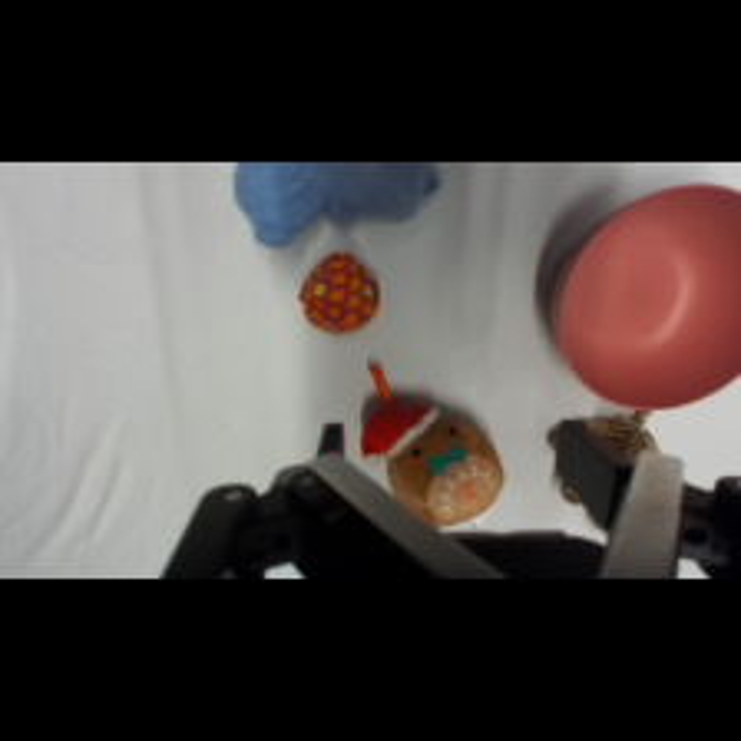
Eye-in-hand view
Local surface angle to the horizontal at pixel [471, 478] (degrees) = 22
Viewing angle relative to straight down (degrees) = 16
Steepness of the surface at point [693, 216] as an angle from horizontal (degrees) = 69
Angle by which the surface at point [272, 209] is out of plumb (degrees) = 80
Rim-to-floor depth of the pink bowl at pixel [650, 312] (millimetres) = 49
